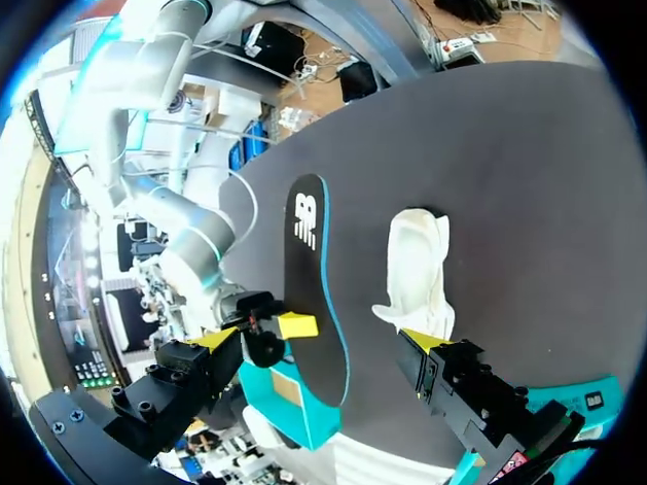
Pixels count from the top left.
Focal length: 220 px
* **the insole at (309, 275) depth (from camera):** 209 millimeters
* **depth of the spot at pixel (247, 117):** 1744 millimeters
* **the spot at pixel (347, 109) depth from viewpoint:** 462 millimeters
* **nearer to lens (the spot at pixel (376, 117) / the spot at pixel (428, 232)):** the spot at pixel (428, 232)
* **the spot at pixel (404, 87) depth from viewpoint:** 359 millimeters
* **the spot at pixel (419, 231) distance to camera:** 281 millimeters
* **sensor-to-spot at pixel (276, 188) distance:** 653 millimeters
